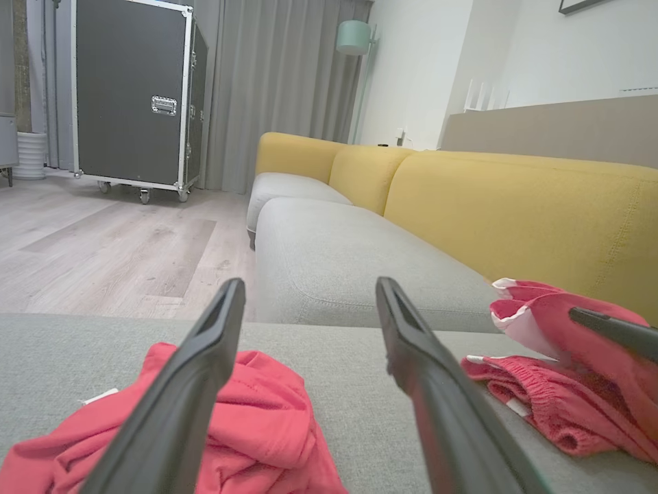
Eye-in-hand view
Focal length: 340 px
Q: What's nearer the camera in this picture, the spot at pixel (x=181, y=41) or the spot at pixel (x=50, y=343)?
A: spot at pixel (x=50, y=343)
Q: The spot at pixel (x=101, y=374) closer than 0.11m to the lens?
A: no
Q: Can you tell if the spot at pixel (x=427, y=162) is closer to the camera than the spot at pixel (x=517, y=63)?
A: yes
